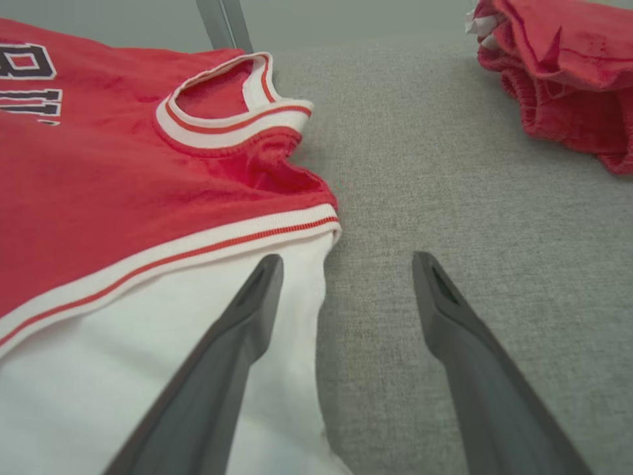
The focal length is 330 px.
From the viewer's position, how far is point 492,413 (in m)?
0.060

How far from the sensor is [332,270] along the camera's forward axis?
0.444ft

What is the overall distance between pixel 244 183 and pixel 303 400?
10.7 cm

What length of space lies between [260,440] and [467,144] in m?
0.167

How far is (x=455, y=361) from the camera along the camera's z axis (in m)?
0.073

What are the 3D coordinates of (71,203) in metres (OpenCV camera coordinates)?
(-0.118, -0.016, 0.161)

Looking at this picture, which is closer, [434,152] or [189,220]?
[189,220]

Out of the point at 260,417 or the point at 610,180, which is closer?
the point at 260,417

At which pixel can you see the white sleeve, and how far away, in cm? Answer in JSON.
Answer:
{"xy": [111, 396], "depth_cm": 11.6}

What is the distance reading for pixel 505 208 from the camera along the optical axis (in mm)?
142

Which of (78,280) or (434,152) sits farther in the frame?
(434,152)

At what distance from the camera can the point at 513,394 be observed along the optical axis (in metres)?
0.059

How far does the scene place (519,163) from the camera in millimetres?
159

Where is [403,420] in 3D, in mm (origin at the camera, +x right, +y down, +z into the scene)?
(27, 58, 100)

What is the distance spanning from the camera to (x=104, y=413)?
114 millimetres

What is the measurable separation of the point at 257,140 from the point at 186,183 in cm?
4.2

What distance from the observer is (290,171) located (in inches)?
6.26

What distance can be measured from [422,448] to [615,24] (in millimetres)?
206
